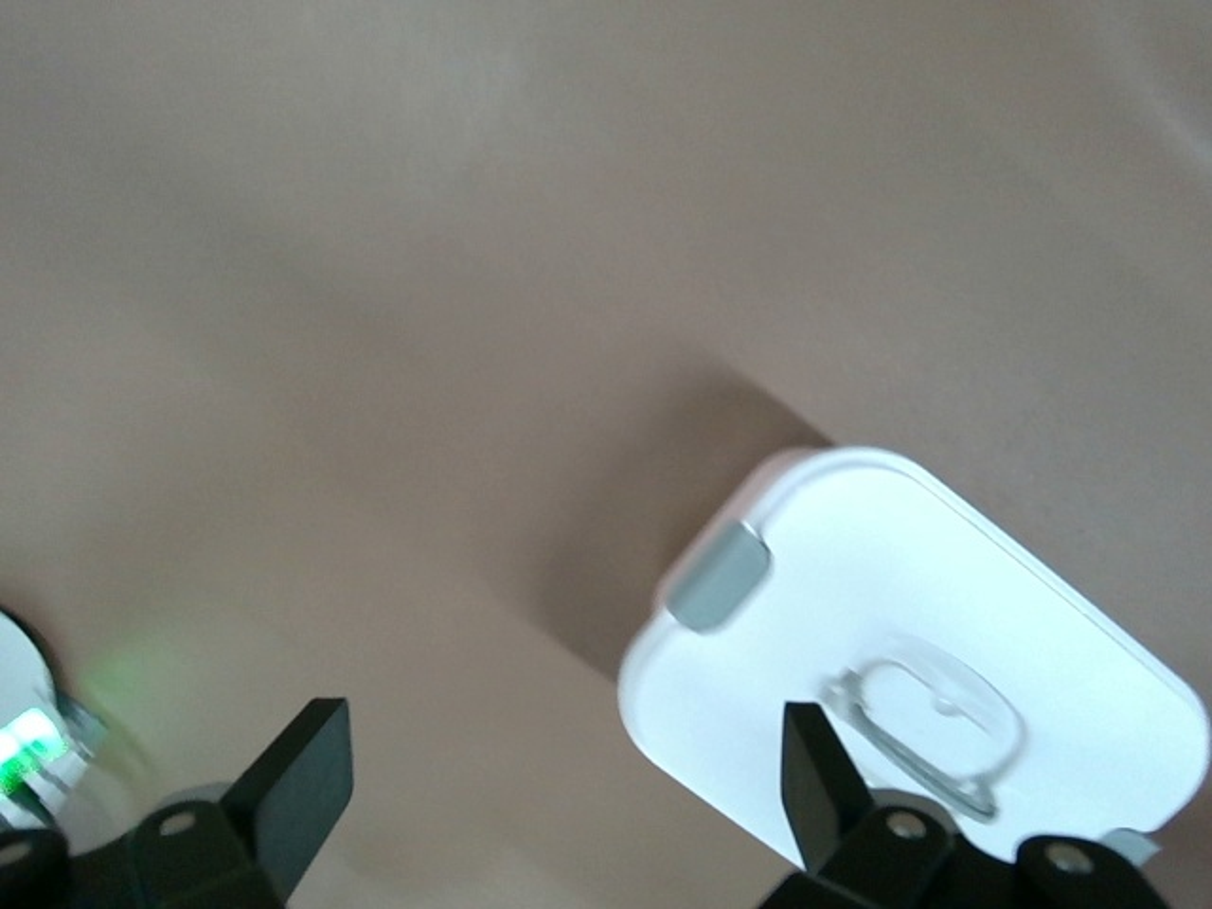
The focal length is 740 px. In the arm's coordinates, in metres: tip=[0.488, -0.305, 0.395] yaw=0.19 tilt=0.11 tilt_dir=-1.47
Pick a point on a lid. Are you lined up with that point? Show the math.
Lid: pixel (847, 586)
Where the gripper would land: (603, 441)
Offset right in the picture ≈ 0.141 m
Offset up in the picture ≈ -0.061 m
Picture right, in the arm's axes = (cos(yaw), sin(yaw)) = (cos(0.19), sin(0.19)) = (0.982, 0.189)
Picture up, in the arm's axes = (-sin(yaw), cos(yaw)) = (-0.189, 0.982)
Move = offset right * picture right + offset up * picture up = 0.141 * (0.982, 0.189) + (-0.061) * (-0.189, 0.982) = (0.150, -0.033) m
Target = tip + move = (0.488, -0.305) + (0.150, -0.033) = (0.638, -0.338) m
Distance to move = sqrt(0.150^2 + (-0.033)^2) = 0.154 m
Lined up (within 0.02 m)? 0.154 >= 0.02, so no
